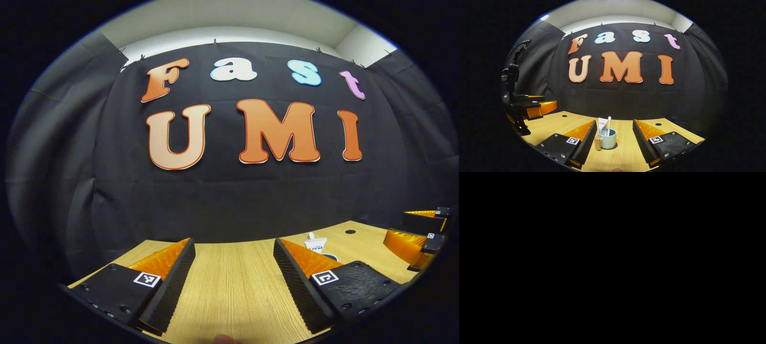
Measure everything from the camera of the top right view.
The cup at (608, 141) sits 24.8 cm from the camera.
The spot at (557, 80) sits 81.6 cm from the camera.
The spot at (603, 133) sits 27.7 cm from the camera.
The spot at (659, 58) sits 57.7 cm from the camera.
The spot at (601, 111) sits 69.5 cm from the camera.
